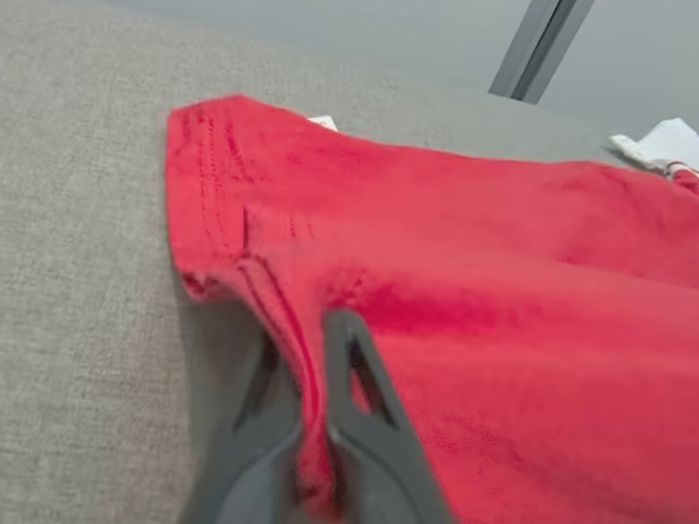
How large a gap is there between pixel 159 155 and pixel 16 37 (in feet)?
0.369

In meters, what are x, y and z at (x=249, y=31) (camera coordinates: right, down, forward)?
(-0.101, -0.233, 0.653)

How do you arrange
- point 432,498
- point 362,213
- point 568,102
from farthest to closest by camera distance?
point 568,102
point 362,213
point 432,498

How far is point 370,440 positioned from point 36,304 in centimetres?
13.4

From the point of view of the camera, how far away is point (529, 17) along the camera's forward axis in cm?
68.0

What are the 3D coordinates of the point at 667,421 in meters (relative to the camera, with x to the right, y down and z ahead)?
(0.072, 0.036, 0.148)

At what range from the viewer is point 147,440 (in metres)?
0.156

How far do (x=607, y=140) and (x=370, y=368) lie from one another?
35.5 cm

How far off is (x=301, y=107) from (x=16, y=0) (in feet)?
0.536

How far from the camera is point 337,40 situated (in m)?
0.667

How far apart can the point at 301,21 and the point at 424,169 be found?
44.5 centimetres

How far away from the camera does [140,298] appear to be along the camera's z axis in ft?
0.616

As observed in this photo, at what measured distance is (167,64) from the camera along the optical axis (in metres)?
0.311

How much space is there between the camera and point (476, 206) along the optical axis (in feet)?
0.812

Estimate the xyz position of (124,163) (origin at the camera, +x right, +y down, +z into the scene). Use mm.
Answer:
(-82, -36, 234)

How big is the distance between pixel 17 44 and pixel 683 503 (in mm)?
307

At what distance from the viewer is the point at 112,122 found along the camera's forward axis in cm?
25.4

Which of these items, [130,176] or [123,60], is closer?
[130,176]

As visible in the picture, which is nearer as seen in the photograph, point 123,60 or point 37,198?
point 37,198

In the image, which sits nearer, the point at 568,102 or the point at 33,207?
the point at 33,207

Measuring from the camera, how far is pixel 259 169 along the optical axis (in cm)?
23.7

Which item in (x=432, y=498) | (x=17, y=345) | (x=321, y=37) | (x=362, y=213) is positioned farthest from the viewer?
(x=321, y=37)

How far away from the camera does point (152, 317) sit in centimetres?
18.4
